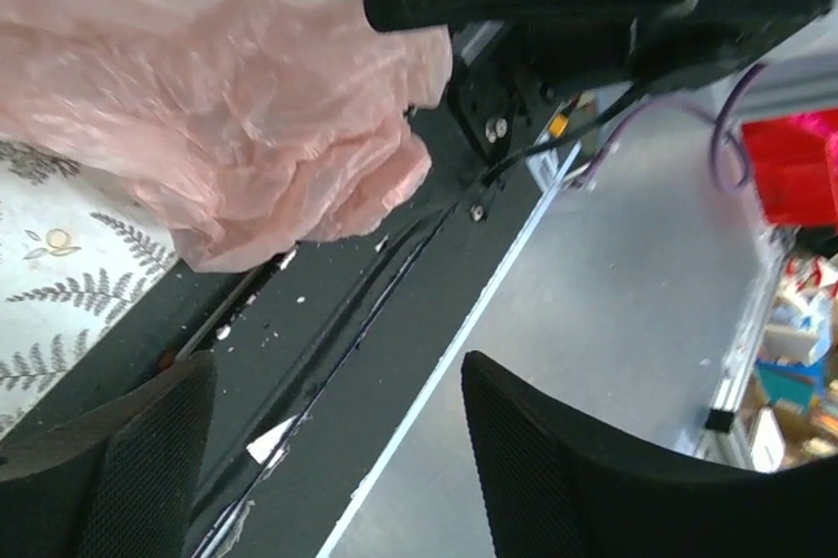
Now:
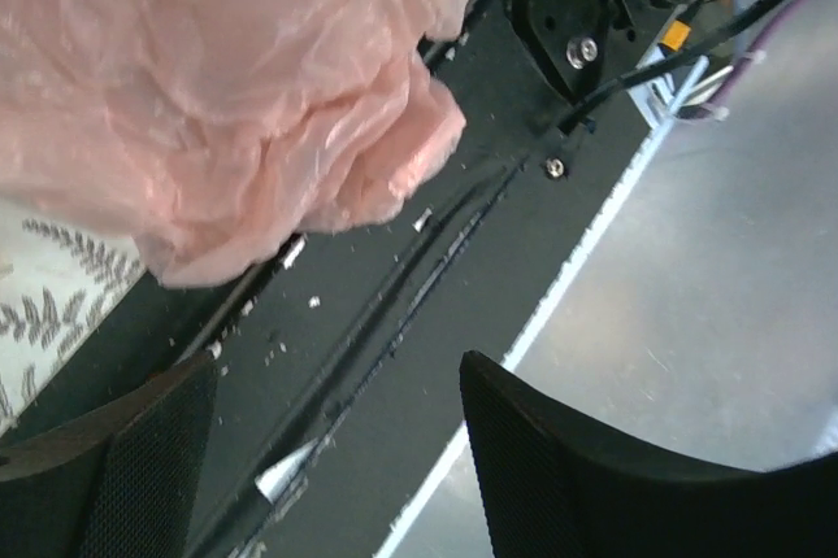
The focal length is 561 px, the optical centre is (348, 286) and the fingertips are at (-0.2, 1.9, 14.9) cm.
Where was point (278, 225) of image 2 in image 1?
[302, 224]
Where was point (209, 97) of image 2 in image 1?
[269, 128]
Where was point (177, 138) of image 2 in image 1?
[232, 156]
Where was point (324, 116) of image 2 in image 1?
[342, 149]
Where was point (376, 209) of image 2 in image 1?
[365, 222]
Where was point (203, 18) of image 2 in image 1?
[282, 75]
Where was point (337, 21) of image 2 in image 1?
[370, 86]
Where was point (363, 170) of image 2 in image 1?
[360, 191]
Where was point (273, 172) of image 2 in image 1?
[301, 186]
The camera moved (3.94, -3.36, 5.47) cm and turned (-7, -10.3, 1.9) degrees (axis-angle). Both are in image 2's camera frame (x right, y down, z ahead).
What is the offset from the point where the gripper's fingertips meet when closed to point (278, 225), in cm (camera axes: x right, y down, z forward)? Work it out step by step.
In image 1: (302, 224)
Lens distortion: small
Corrected for the turn = (302, 224) rotated by (7, 10.3, -1.9) degrees = (400, 153)
Disparity in x = 400 − 278 = 122 px
Pixels from centre = 400 − 348 = 52 px
Depth = (focal length × move right − pixels from centre × move ahead) / disparity = (561 × 3.94 − 52 × 5.47) / 122 = (2210.34 − 284.44) / 122 = 1925.9 / 122 = 15.8 cm
Right of the camera = (x − centre x) × depth / focal length = (278 − 348) × 15.8 / 561 = -2.0 cm
Down from the camera = (y − centre y) × depth / focal length = (225 − 286) × 15.8 / 561 = -1.7 cm
From the fingertips = (right, down, depth) − fingertips = (-2.0, -1.7, 15.8) − (-0.2, 1.9, 14.9) = (-1.8, -3.6, 0.9) cm
Between the fingers? no
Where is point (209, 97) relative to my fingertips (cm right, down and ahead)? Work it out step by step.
In image 1: (269, 128)
Lens distortion: small
Corrected for the turn = (269, 128) rotated by (7, 10.3, -1.9) degrees = (363, 54)
Disparity in x = 363 − 209 = 154 px
Pixels from centre = 363 − 348 = 15 px
Depth = (focal length × move right − pixels from centre × move ahead) / disparity = (561 × 3.94 − 15 × 5.47) / 154 = (2210.34 − 82.05) / 154 = 2128.29 / 154 = 13.8 cm
Right of the camera = (x − centre x) × depth / focal length = (209 − 348) × 13.8 / 561 = -3.4 cm
Down from the camera = (y − centre y) × depth / focal length = (97 − 286) × 13.8 / 561 = -4.6 cm
From the fingertips = (right, down, depth) − fingertips = (-3.4, -4.6, 13.8) − (-0.2, 1.9, 14.9) = (-3.2, -6.5, -1.1) cm
Between the fingers? no
